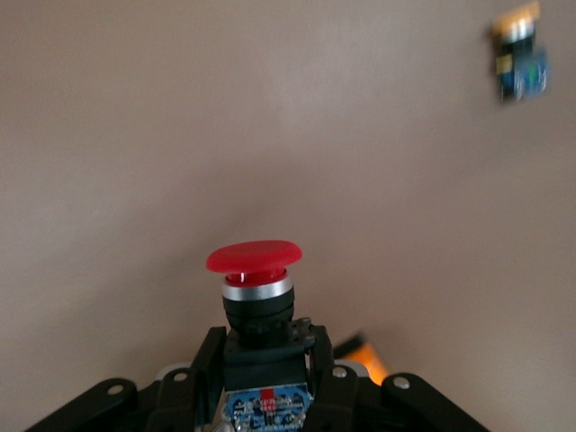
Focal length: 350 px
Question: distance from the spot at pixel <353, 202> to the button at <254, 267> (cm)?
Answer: I get 27.8 cm.

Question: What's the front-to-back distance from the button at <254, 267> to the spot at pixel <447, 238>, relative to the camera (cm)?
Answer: Around 27.6 cm, I think.

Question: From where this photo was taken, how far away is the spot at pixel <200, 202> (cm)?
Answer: The spot at pixel <200, 202> sits about 39.0 cm away.

